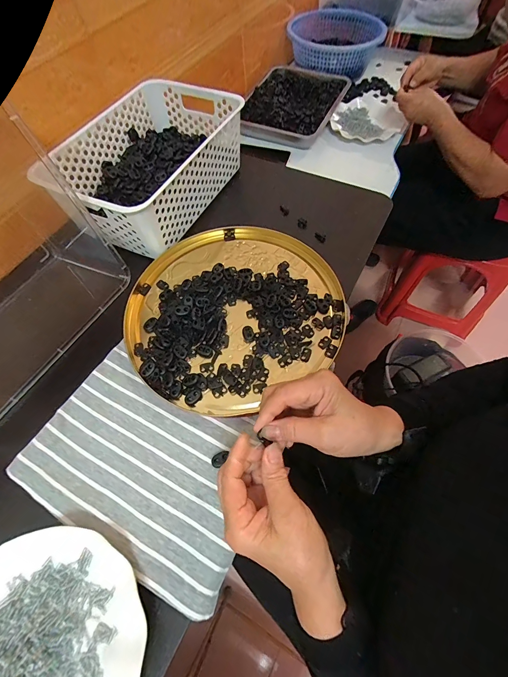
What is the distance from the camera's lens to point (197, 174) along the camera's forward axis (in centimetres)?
47.9

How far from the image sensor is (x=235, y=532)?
25.1 centimetres

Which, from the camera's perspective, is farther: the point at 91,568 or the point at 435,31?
the point at 435,31

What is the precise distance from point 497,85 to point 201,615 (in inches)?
41.81

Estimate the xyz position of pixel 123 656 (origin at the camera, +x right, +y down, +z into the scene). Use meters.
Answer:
(-0.110, 0.268, 0.271)

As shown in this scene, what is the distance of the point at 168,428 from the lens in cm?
37.3

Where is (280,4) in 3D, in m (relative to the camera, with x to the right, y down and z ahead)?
(0.086, -1.058, 0.979)

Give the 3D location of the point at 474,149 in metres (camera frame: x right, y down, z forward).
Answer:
(0.474, -0.406, 0.664)

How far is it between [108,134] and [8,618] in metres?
0.647

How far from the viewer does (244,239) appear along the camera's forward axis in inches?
20.04

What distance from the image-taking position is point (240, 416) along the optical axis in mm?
374

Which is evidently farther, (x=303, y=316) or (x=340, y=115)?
(x=340, y=115)

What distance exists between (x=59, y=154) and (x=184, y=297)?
304 mm

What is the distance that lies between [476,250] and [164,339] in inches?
36.01

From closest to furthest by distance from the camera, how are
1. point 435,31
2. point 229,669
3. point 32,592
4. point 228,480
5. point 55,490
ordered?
point 228,480, point 32,592, point 55,490, point 229,669, point 435,31

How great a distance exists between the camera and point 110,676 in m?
0.268

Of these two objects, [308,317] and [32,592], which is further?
[308,317]

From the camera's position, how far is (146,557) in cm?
31.0

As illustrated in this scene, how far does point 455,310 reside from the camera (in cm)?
135.4

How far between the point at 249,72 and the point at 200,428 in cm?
103.6

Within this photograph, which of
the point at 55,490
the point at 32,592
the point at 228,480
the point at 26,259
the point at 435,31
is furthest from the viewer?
the point at 435,31

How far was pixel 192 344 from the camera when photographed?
414mm

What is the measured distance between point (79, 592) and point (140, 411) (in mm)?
174
